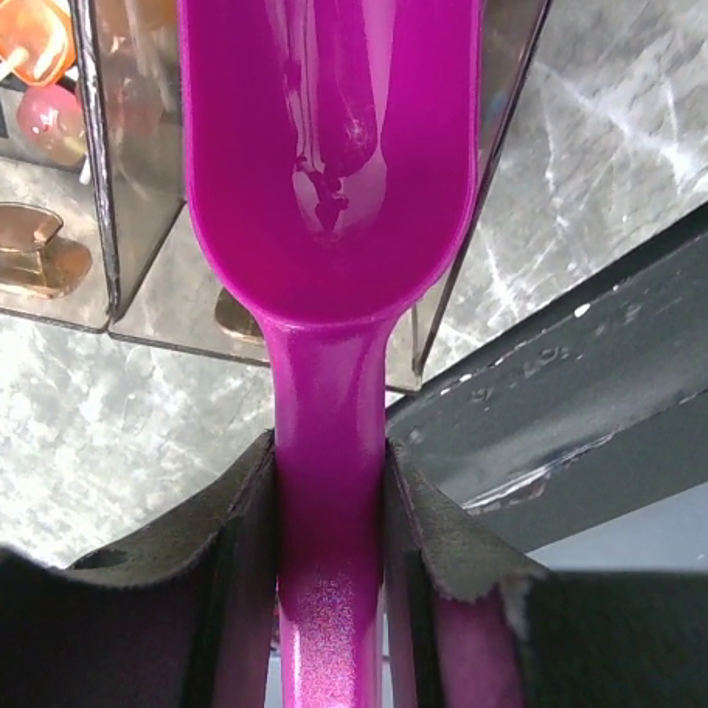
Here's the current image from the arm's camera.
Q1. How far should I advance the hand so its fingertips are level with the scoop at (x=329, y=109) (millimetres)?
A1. The gripper's remaining advance to be level with the scoop at (x=329, y=109) is 27 millimetres.

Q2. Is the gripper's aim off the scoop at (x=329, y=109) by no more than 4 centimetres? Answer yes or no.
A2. No.

